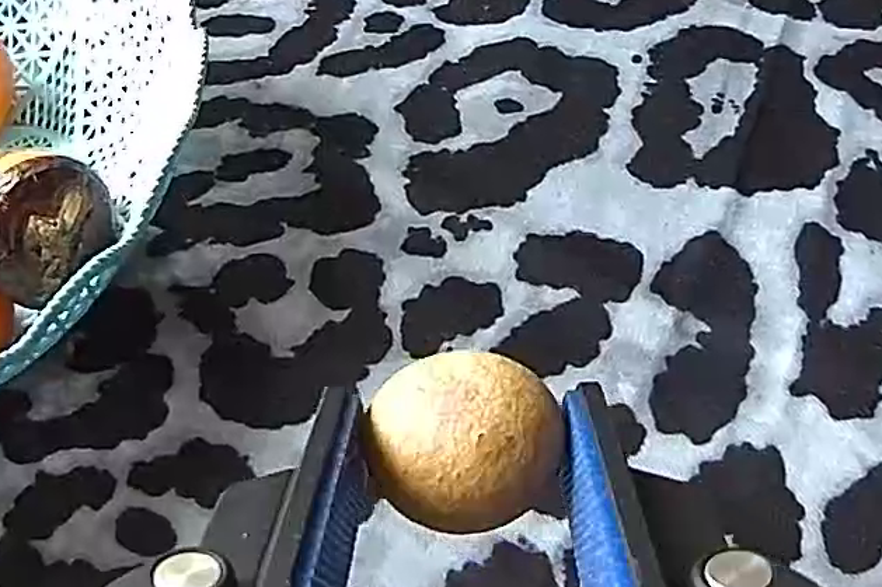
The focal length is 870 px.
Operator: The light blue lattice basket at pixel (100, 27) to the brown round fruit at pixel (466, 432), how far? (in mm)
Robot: It comes to 241 mm.
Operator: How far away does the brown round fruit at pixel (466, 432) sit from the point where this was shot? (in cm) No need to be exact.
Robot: I'd say 11 cm.
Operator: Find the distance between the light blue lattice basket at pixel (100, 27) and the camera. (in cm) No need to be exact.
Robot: Roughly 29 cm from the viewpoint.
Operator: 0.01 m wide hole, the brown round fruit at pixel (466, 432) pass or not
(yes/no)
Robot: No.
